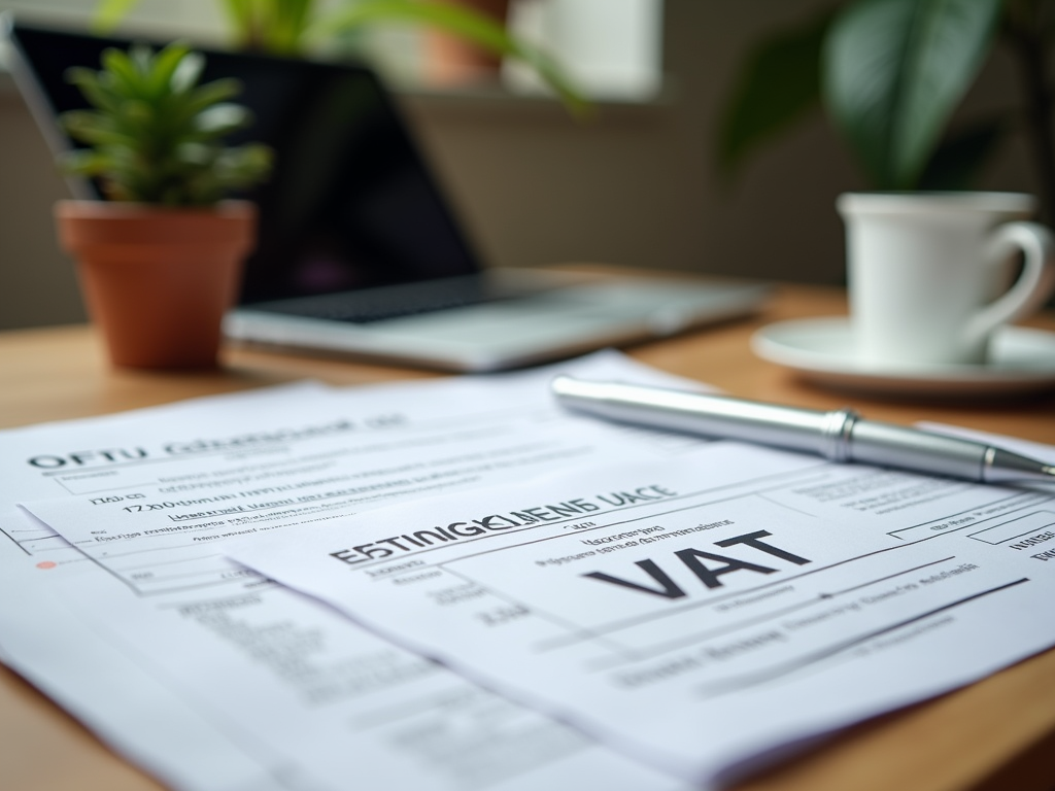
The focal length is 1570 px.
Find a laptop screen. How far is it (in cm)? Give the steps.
Location: (316, 173)
Edges: (15, 25), (478, 268)
Size in pixels = √((478 - 15)² + (268 - 25)²) = 523 px
Physical size ≈ 26.6 cm
Depth = focal length · physical size / size in pixels = 1570 · 26.6 / 523 = 79.9 cm
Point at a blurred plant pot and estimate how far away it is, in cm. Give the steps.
Location: (159, 274)
Edges: (55, 215), (226, 308)
Size in pixels = √((226 - 55)² + (308 - 215)²) = 195 px
Physical size ≈ 8.0 cm
Depth = focal length · physical size / size in pixels = 1570 · 8.0 / 195 = 64.4 cm
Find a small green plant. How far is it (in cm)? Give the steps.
Location: (161, 129)
Edges: (68, 78), (266, 173)
Size in pixels = √((266 - 68)² + (173 - 78)²) = 220 px
Physical size ≈ 8.9 cm
Depth = focal length · physical size / size in pixels = 1570 · 8.9 / 220 = 63.5 cm
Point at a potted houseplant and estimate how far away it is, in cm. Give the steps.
Location: (161, 205)
Edges: (155, 53), (164, 366)
Size in pixels = √((164 - 155)² + (366 - 53)²) = 313 px
Physical size ≈ 12.8 cm
Depth = focal length · physical size / size in pixels = 1570 · 12.8 / 313 = 64.2 cm
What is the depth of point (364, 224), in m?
0.805
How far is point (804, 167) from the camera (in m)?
1.484
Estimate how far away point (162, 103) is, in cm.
62.5
